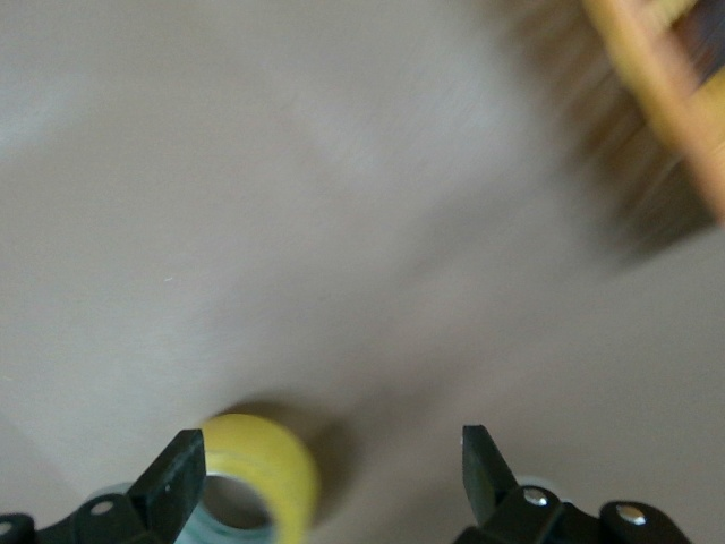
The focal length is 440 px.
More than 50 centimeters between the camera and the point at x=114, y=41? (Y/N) N
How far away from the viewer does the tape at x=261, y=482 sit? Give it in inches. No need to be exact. Close to 10 inches.
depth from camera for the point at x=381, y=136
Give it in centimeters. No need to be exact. It's 27 centimeters away.
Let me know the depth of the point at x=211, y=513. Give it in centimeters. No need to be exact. 31 centimeters, roughly.
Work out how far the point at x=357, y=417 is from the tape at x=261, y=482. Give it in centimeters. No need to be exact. It's about 7 centimeters.
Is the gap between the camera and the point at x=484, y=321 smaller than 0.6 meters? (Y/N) Y
